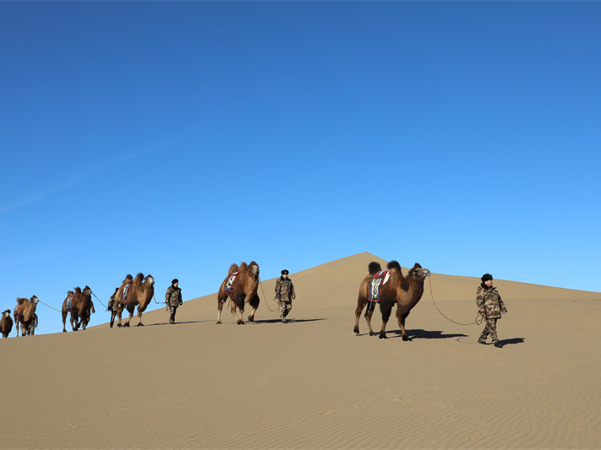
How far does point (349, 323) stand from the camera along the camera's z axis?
70.6 feet

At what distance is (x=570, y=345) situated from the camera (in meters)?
15.2

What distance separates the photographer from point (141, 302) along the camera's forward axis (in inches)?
939

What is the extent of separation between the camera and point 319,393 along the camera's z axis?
8971 mm

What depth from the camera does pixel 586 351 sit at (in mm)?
14104

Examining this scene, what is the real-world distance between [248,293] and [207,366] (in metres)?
8.91

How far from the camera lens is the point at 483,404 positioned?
321 inches

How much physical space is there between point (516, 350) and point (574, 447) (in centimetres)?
800

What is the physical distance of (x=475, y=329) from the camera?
773 inches

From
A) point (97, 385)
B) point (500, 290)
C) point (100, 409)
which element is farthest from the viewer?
point (500, 290)

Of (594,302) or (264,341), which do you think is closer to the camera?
(264,341)

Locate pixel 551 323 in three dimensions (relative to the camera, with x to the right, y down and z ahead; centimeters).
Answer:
(1026, 405, 2095)

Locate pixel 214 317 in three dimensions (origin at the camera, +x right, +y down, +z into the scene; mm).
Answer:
(-5426, 5857, 32011)

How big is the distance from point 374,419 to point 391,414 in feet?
1.16

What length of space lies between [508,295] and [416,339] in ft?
92.4

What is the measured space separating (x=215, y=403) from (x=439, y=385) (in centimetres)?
415

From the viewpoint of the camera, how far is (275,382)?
397 inches

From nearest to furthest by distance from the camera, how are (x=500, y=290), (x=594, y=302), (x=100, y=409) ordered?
(x=100, y=409) → (x=594, y=302) → (x=500, y=290)

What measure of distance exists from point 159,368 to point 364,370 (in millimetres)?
4775

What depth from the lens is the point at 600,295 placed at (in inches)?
1656

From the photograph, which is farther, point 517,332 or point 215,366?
point 517,332

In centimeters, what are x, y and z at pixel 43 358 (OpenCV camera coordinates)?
(-701, 365, 1384)
